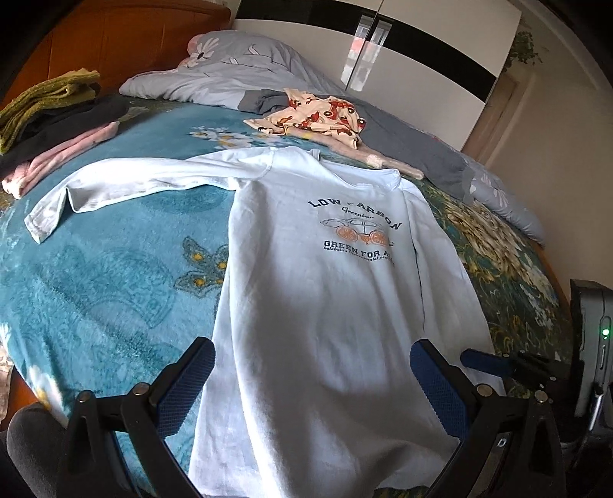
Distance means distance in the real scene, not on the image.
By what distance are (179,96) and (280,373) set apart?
882 mm

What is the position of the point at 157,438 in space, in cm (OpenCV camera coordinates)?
(-4.1, 4.5, 4.1)

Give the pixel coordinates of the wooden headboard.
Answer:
[126, 46]

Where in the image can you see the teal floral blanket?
(107,287)

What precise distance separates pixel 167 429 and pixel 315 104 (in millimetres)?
680

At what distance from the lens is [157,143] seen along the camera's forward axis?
33.3 centimetres

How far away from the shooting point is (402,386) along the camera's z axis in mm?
160

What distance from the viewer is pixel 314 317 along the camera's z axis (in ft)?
0.599

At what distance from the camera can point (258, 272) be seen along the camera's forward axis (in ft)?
0.615

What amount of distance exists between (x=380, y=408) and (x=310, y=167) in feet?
1.108

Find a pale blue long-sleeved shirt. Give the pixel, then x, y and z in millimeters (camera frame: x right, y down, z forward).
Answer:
(325, 306), at (12, 30, 192)

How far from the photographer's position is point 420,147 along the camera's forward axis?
55.0 centimetres

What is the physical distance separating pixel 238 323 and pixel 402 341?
0.135 m

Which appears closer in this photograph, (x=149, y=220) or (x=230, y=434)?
(x=230, y=434)

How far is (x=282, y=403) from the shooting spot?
11.7 centimetres

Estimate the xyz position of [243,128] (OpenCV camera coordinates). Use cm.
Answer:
(-15.7, -32.7, 46.1)

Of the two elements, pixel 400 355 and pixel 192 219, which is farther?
pixel 192 219

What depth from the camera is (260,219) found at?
0.228 meters

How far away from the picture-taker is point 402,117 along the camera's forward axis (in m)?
1.439

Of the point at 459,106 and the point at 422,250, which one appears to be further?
the point at 459,106
